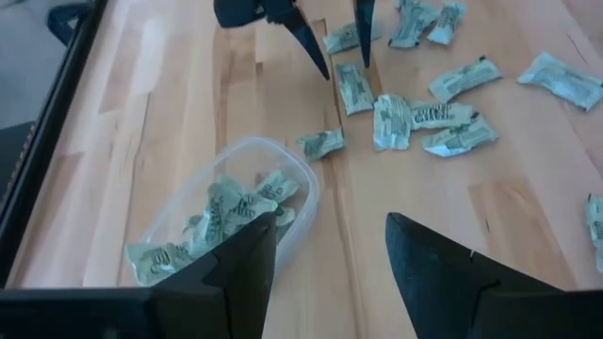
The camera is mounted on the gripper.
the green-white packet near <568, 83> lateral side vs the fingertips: Right
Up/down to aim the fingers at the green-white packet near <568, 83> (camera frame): Up
